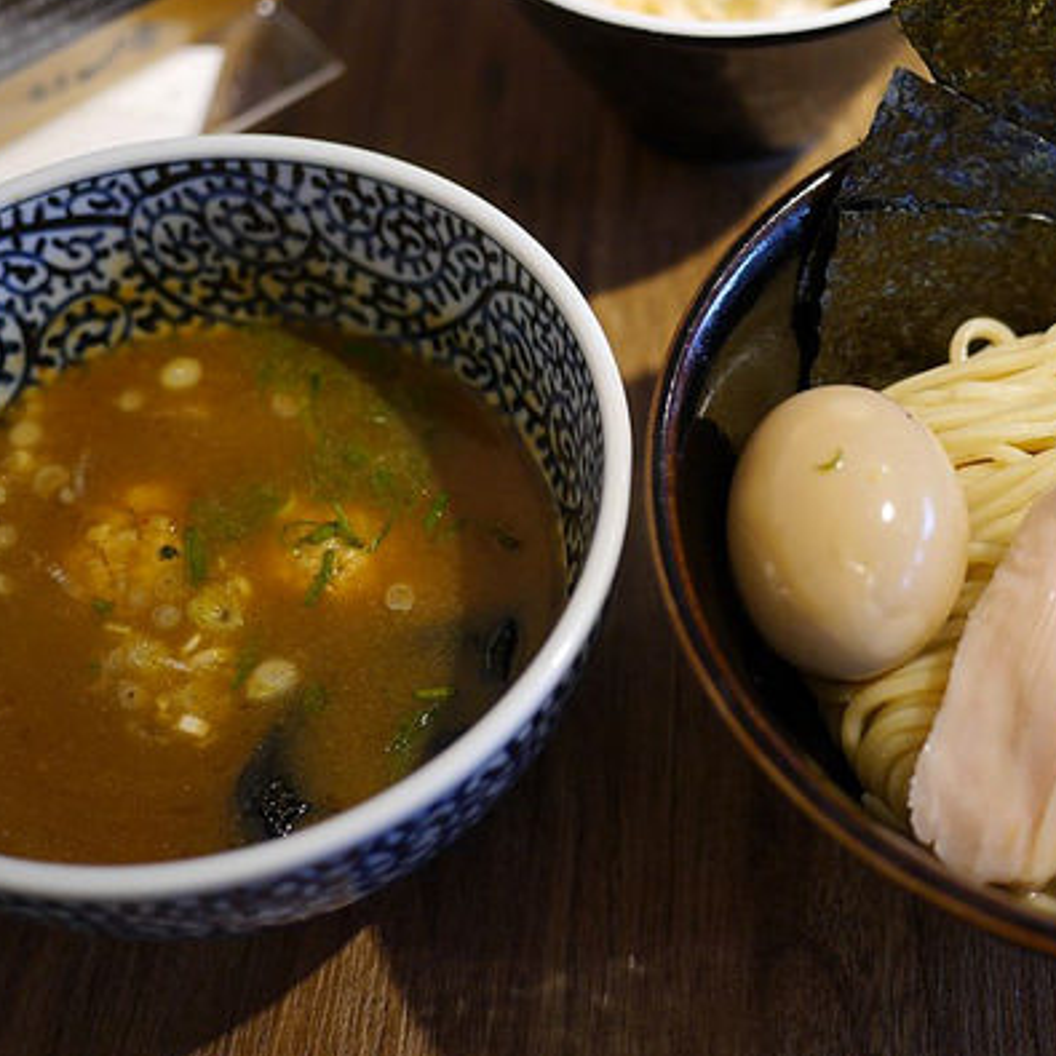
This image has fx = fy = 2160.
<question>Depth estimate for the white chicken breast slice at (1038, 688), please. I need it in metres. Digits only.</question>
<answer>0.38</answer>
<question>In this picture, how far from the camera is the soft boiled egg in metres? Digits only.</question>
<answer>0.39</answer>
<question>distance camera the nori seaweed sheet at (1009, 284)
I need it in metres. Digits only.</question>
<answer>0.46</answer>
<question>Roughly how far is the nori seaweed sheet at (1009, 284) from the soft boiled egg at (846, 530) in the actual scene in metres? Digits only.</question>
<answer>0.10</answer>
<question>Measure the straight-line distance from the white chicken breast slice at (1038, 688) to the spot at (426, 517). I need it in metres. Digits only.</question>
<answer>0.13</answer>
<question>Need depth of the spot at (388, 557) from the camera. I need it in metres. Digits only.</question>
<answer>0.42</answer>
